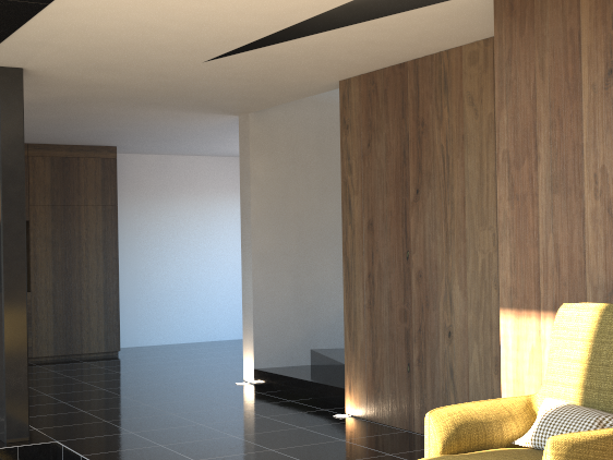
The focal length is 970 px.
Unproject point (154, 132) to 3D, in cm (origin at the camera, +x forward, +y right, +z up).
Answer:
(1101, -174, 111)

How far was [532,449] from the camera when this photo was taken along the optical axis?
159 inches

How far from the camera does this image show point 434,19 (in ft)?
18.9

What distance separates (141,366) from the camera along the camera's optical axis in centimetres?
1112

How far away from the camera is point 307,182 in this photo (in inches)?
387

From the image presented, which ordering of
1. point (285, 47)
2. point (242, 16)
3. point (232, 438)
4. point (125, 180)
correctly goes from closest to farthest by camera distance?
point (242, 16) < point (285, 47) < point (232, 438) < point (125, 180)

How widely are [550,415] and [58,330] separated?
351 inches

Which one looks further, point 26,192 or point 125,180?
point 125,180

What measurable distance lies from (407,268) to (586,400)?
303 centimetres

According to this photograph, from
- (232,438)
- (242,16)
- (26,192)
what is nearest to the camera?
(242,16)

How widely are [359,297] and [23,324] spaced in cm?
256

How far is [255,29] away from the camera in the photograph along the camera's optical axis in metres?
5.91

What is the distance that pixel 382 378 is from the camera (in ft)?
24.1

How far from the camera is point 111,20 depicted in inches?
219

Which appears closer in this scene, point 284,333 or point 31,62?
point 31,62

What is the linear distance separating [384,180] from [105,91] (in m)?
2.51

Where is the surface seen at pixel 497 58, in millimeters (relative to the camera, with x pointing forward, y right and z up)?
(5055, 990, 890)

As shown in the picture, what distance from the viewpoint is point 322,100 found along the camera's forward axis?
389 inches

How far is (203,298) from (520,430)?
1002 cm

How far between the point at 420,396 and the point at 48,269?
6.42m

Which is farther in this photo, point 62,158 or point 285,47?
point 62,158

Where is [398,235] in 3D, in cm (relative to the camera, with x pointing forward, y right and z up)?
(716, 68, -4)

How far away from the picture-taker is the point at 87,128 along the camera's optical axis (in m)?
10.5
